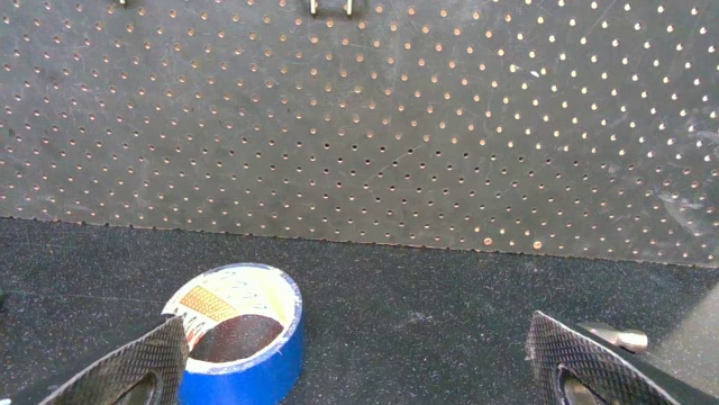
whats the distance to the pegboard located at (451, 134) from the gripper fingers
In inches, please. 10.5 in
